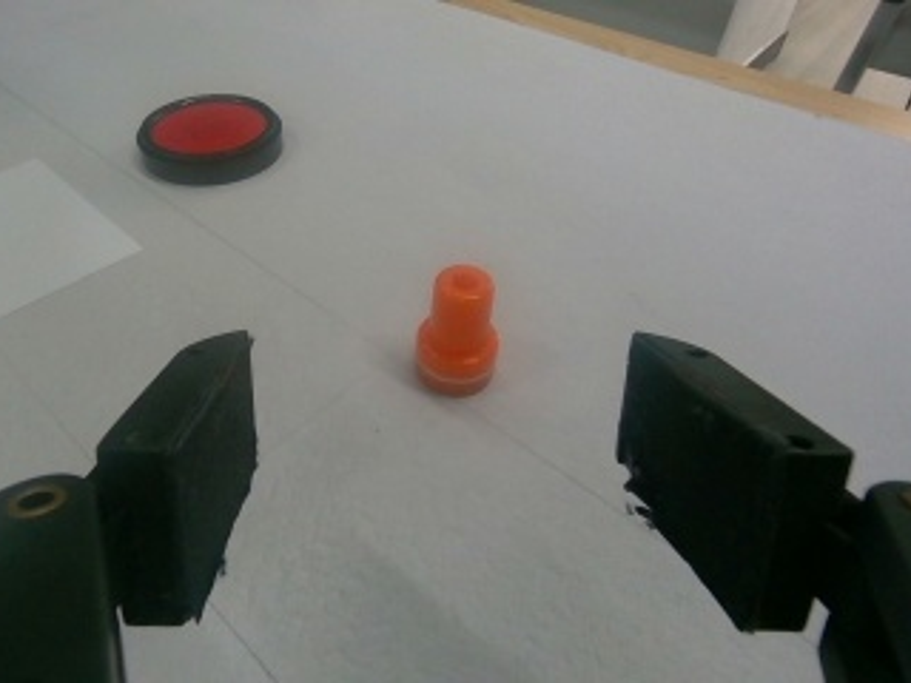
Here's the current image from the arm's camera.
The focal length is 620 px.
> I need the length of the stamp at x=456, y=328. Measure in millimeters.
close to 42 millimeters
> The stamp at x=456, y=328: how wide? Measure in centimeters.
The stamp at x=456, y=328: about 2.4 centimeters.
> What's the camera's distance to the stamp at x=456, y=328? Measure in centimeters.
Estimated at 18.5 centimeters.
